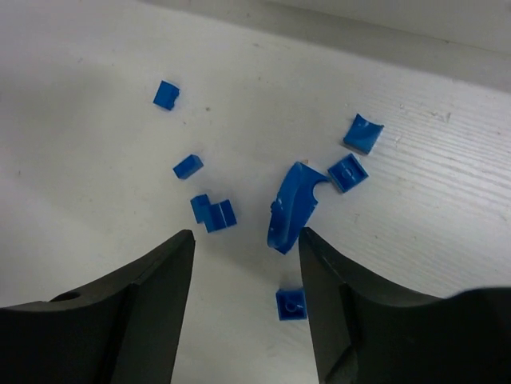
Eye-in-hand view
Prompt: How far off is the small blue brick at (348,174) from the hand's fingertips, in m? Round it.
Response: 0.07 meters

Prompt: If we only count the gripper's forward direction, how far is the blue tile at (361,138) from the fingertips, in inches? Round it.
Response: 2 inches

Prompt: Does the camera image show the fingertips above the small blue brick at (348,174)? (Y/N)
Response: N

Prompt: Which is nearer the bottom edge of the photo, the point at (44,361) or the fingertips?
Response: the point at (44,361)

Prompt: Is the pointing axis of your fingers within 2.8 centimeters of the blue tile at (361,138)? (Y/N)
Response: N

